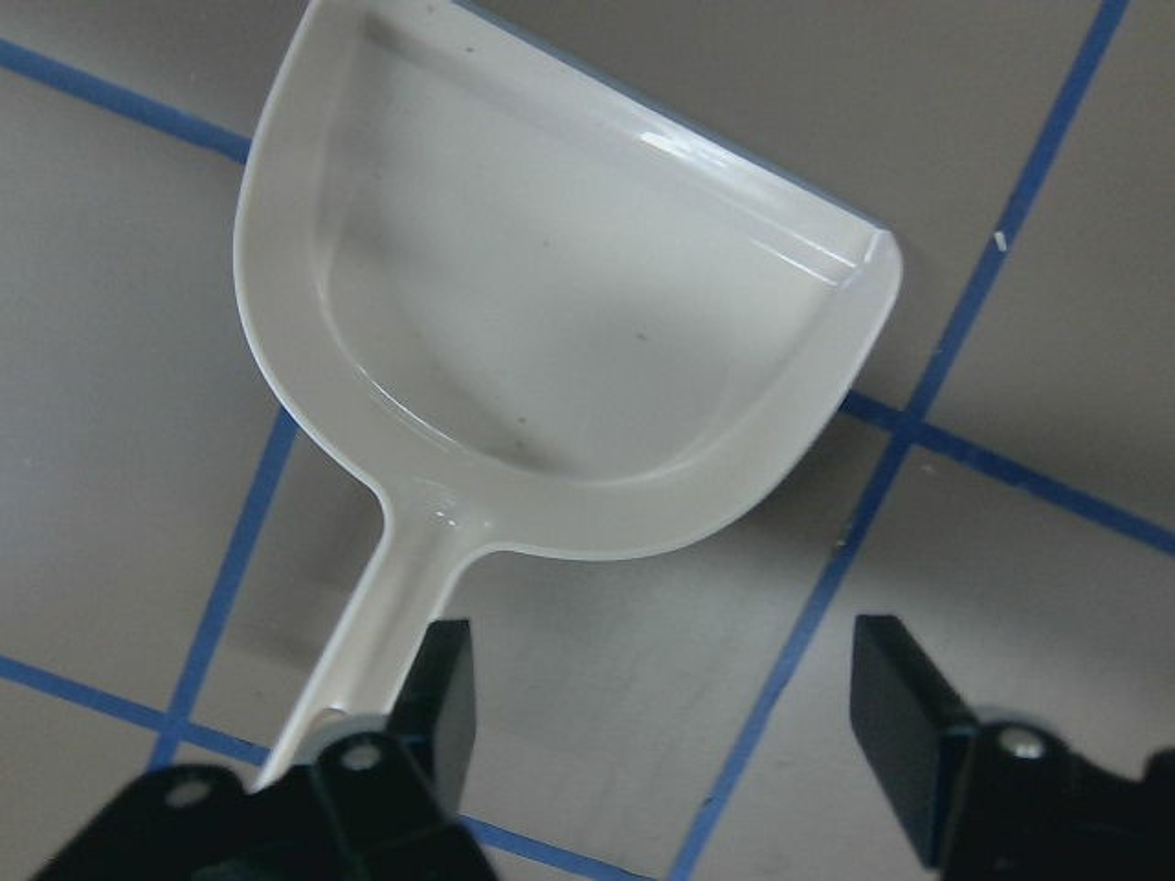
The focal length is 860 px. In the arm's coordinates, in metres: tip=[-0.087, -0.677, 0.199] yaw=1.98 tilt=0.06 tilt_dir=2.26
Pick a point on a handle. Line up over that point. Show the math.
Handle: at (430, 542)
Spot straight below the gripper: (613, 443)
Gap right in the image ≈ -0.070 m
Gap up in the image ≈ -0.028 m
Image right, in the arm's axes = (cos(yaw), sin(yaw)) = (cos(1.98), sin(1.98)) = (-0.398, 0.917)
Image up, in the arm's axes = (-sin(yaw), cos(yaw)) = (-0.917, -0.398)
Move = gap right × image right + gap up × image up = -0.070 × (-0.398, 0.917) + (-0.028) × (-0.917, -0.398) = (0.054, -0.053) m
New position = tip + move = (-0.087, -0.677) + (0.054, -0.053) = (-0.033, -0.730) m
Distance to move = √(0.054² + (-0.053)²) = 0.076 m
Lined up before the move (within 0.02 m)? 0.076 ≥ 0.02, so no
